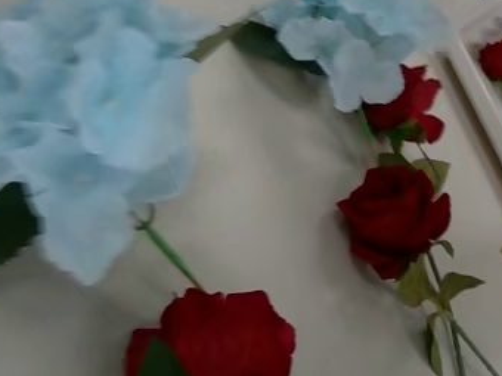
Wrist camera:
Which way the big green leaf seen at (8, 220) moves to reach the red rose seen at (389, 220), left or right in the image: right.
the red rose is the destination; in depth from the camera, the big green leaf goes farther
